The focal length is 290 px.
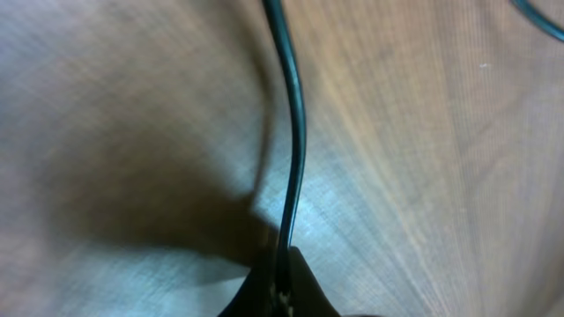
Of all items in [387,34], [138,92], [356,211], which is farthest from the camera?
[356,211]

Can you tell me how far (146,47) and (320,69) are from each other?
1.67 inches

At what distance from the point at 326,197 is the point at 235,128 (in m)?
0.044

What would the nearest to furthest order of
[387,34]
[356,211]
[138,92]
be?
[138,92] < [387,34] < [356,211]

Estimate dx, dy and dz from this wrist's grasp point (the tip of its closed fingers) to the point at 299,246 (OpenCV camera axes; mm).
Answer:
(7, -2, 8)

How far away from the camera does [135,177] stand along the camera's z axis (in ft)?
0.209

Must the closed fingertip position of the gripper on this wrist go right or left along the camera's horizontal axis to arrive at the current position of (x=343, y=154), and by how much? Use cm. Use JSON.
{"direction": "right", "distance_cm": 2.1}

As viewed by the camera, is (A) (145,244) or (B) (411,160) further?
(B) (411,160)

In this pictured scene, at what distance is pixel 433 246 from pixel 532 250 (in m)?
0.246

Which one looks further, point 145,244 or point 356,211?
point 356,211

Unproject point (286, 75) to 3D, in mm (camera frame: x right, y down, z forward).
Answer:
(1, -21, 70)

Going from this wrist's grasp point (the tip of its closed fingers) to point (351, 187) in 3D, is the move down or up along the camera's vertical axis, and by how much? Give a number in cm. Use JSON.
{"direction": "up", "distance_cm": 2.3}

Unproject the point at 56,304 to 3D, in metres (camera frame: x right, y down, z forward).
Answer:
(-0.054, 0.034, 0.067)

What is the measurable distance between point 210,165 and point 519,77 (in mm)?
149

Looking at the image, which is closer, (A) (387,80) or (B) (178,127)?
(B) (178,127)

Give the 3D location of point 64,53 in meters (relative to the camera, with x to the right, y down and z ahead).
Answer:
(-0.038, -0.018, 0.049)

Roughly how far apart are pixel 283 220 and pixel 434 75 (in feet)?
0.243

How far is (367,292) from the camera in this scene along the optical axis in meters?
0.149

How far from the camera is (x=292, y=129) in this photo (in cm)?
7.9

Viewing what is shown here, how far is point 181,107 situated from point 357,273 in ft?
0.369

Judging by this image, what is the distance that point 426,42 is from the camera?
0.092 m

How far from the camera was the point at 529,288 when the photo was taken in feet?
1.360

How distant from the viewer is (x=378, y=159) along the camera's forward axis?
105mm

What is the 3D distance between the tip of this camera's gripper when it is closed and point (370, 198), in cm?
4.4

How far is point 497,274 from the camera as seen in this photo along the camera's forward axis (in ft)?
0.916

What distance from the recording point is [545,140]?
18.6 centimetres

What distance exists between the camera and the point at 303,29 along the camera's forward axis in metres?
0.069
